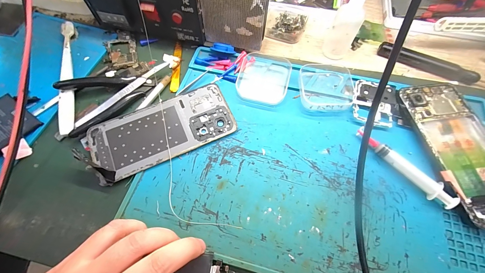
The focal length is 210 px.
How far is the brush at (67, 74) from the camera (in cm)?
27.5
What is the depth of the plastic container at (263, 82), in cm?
27.2
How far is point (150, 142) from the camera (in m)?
0.238
